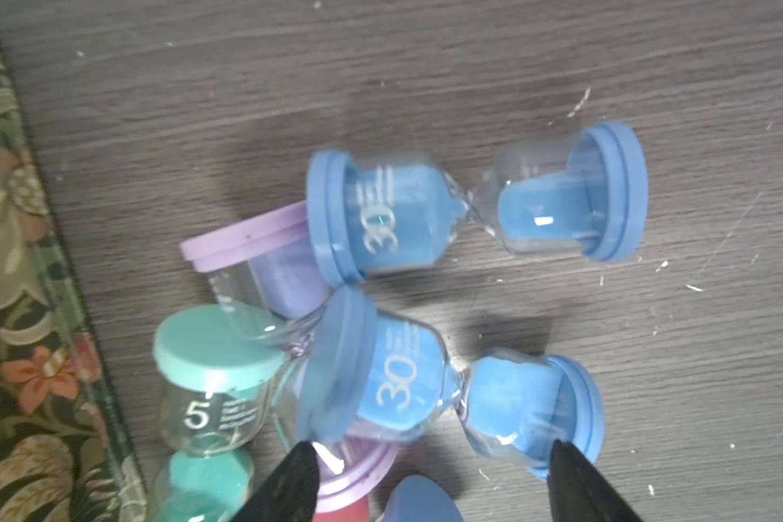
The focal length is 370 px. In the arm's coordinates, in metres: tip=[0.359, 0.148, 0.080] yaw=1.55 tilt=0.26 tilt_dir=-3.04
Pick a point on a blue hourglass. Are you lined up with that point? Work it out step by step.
Blue hourglass: at (406, 379)
Going straight down, the gripper lands at: (451, 387)
Offset right in the image ≈ -0.014 m
Offset up in the image ≈ 0.007 m
Image right, in the arm's axes = (cos(yaw), sin(yaw)) = (cos(1.55), sin(1.55)) = (0.021, 1.000)
Image up, in the arm's axes = (-sin(yaw), cos(yaw)) = (-1.000, 0.021)
Move = offset right · image right + offset up · image up = -0.014 · (0.021, 1.000) + 0.007 · (-1.000, 0.021) = (-0.007, -0.014) m
Target = tip + move = (0.359, 0.148) + (-0.007, -0.014) = (0.352, 0.134) m
Distance to move = √((-0.007)² + (-0.014)²) = 0.016 m
Lined up (within 0.02 m)? 0.016 < 0.02, so yes
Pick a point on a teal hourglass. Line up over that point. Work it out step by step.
Teal hourglass: at (208, 408)
Going straight down, the gripper lands at: (451, 387)
Offset right in the image ≈ -0.089 m
Offset up in the image ≈ -0.013 m
Image right, in the arm's axes = (cos(yaw), sin(yaw)) = (cos(1.55), sin(1.55)) = (0.021, 1.000)
Image up, in the arm's axes = (-sin(yaw), cos(yaw)) = (-1.000, 0.021)
Move = offset right · image right + offset up · image up = -0.089 · (0.021, 1.000) + (-0.013) · (-1.000, 0.021) = (0.011, -0.089) m
Target = tip + move = (0.359, 0.148) + (0.011, -0.089) = (0.370, 0.059) m
Distance to move = √(0.011² + (-0.089)²) = 0.090 m
Lined up before the move (within 0.02 m)? 0.090 ≥ 0.02, so no
